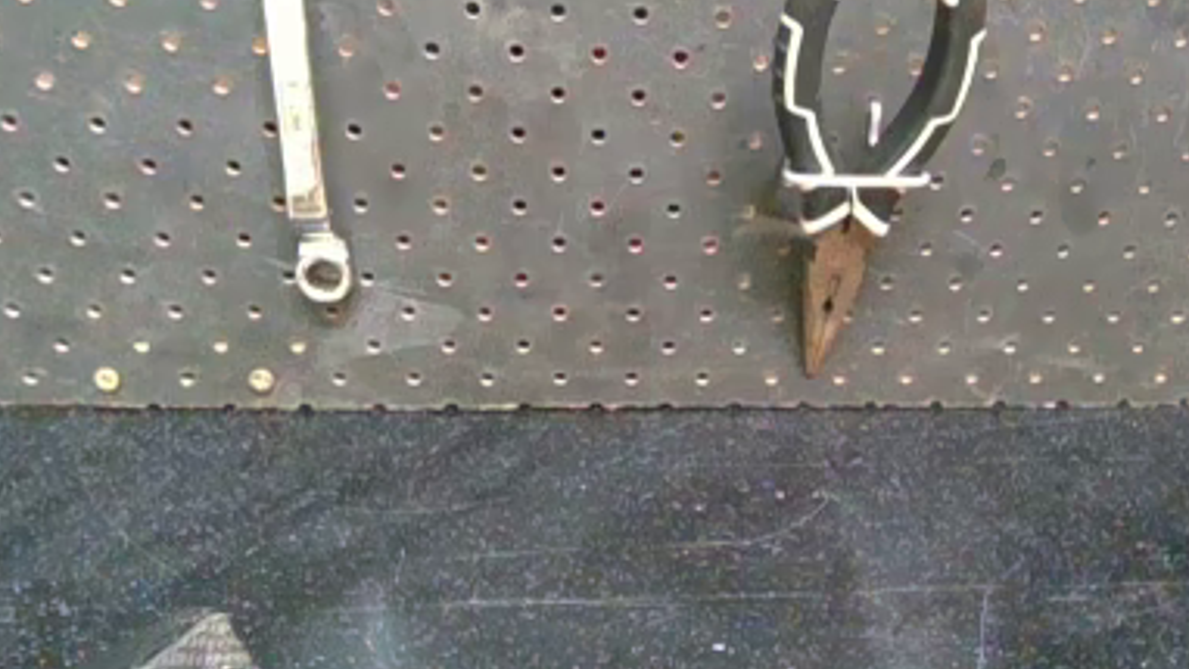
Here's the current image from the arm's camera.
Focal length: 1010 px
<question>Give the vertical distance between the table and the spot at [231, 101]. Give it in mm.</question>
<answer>114mm</answer>
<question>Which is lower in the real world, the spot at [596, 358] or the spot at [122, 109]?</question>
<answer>the spot at [596, 358]</answer>
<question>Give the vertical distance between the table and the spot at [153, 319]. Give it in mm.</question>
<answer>37mm</answer>
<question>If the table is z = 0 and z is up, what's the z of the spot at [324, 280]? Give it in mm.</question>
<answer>53mm</answer>
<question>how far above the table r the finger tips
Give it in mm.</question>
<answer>150mm</answer>
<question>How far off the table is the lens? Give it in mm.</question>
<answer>229mm</answer>
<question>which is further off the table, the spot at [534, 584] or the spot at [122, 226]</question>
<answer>the spot at [122, 226]</answer>
